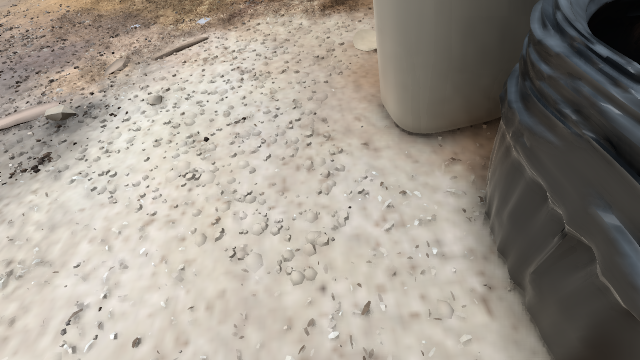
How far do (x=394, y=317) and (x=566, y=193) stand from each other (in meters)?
0.18

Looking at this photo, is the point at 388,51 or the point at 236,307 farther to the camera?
the point at 388,51

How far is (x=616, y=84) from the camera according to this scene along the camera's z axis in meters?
0.14

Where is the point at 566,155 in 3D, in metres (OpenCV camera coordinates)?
(0.151, -0.015, 0.170)

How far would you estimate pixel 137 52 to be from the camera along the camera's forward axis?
745 mm

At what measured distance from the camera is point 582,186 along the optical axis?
0.16 m

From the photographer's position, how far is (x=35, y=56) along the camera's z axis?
0.81 metres

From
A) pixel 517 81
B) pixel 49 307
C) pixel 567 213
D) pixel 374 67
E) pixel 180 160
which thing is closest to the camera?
pixel 567 213

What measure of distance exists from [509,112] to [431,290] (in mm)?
181

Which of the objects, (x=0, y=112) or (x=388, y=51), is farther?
(x=0, y=112)

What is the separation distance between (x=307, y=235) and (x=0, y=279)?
382 millimetres

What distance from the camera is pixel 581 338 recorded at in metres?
0.19

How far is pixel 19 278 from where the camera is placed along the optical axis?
33.8cm

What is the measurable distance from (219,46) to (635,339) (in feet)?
2.75

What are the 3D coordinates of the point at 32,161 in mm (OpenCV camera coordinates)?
(-499, -32, 480)

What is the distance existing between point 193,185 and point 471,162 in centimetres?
39.8

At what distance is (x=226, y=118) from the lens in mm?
510

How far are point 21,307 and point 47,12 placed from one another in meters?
1.36

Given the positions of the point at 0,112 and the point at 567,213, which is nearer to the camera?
the point at 567,213

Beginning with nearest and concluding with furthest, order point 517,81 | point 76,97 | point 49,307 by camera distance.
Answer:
point 517,81 → point 49,307 → point 76,97

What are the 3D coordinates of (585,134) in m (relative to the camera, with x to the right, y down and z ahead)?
(0.149, -0.026, 0.155)

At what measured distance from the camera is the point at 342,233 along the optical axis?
1.090 feet

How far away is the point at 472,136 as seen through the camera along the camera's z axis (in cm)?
41.4
